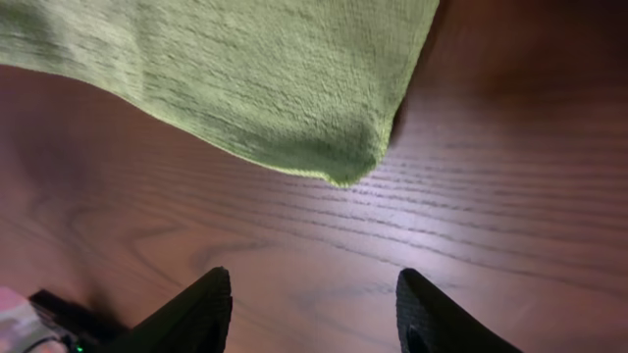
Which one is more distant from the lens: the spot at [428, 173] or the spot at [470, 86]? Answer: The spot at [428, 173].
How far away from the viewer does the spot at [159, 100] sit? A rough figure will do. Answer: 19 cm.
Could you estimate how far the spot at [622, 230] is from the camera? A rough figure will do. Answer: 11 cm.
Give me the direct distance from the spot at [622, 230] to the spot at [470, 86]. A rough figure will do. Answer: 7 cm.
the depth at the spot at [547, 203]? A rough figure will do. Answer: 12 cm.
